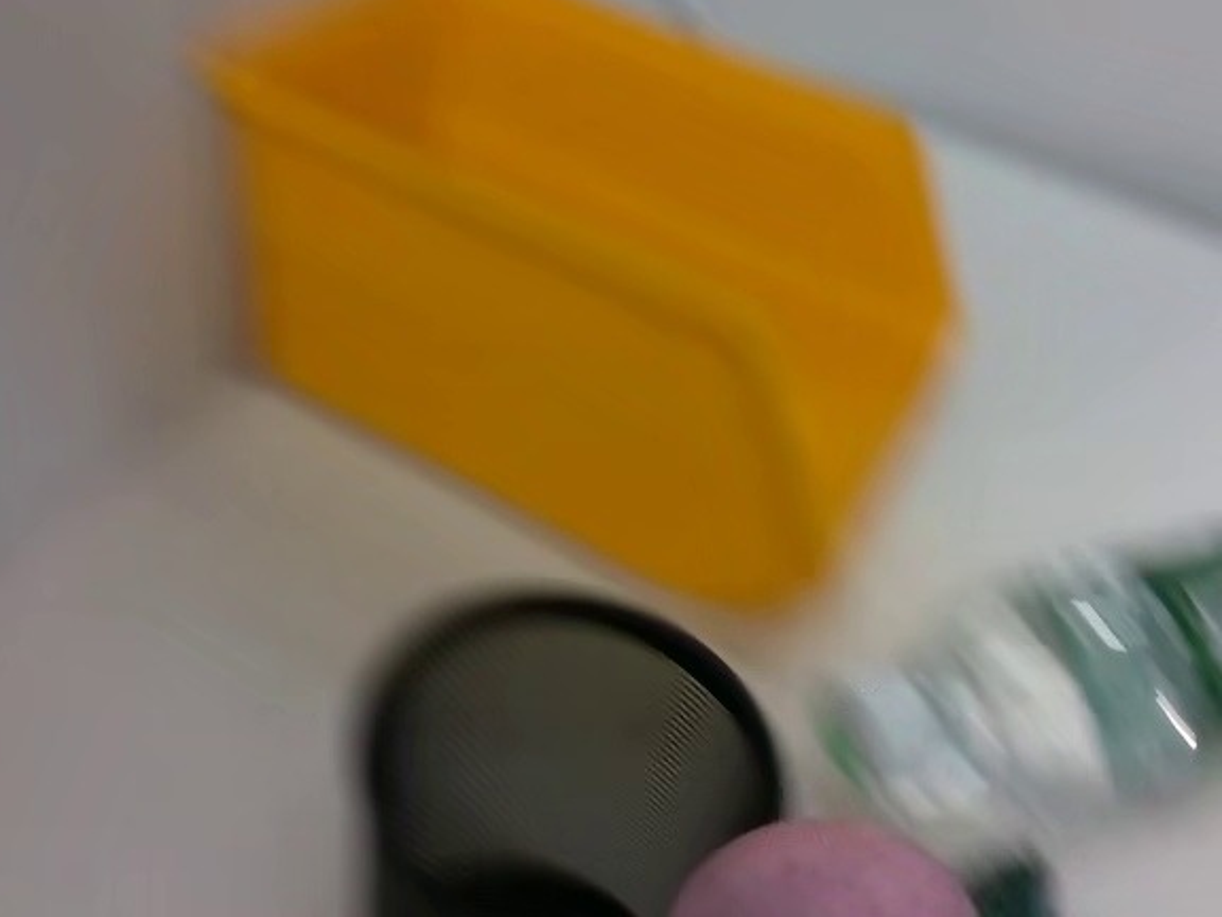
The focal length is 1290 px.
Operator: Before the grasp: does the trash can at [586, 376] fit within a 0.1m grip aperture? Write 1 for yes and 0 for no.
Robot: 0
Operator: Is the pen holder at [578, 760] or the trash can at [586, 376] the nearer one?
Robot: pen holder
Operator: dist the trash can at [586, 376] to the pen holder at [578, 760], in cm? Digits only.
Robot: 13.3
